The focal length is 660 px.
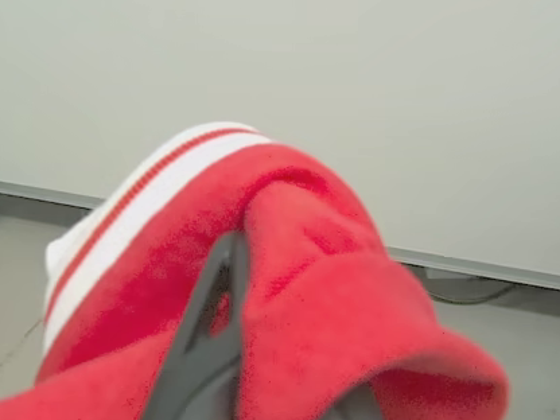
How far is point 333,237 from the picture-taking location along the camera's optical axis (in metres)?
0.08

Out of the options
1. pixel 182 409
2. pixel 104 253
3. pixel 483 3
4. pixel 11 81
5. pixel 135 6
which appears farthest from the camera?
pixel 11 81

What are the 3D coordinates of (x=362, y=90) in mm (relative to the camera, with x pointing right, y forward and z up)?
(86, 694, 125)

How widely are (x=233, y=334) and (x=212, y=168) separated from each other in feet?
0.09

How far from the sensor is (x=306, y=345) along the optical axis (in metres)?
0.07

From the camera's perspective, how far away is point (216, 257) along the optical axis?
0.09 metres

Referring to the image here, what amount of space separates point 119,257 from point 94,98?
0.75 metres

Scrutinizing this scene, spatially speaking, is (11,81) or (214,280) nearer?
(214,280)

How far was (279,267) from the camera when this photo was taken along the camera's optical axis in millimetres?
75

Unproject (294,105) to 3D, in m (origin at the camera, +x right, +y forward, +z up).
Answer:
(0.015, 0.727, 0.115)

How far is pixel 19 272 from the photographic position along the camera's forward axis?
34.76 inches

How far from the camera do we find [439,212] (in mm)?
750

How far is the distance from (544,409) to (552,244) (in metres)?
0.18

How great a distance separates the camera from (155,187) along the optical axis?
0.10 metres

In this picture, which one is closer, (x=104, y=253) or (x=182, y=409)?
(x=182, y=409)

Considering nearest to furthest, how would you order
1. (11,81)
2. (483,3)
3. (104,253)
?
1. (104,253)
2. (483,3)
3. (11,81)

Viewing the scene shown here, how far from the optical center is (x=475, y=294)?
2.729 feet

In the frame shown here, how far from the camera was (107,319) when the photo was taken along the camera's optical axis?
0.300 ft

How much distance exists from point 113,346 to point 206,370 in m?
0.03

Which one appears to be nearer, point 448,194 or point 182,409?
point 182,409

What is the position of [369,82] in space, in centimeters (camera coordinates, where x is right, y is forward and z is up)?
(9.2, 68.6, 13.2)

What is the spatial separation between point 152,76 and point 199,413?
73.0cm
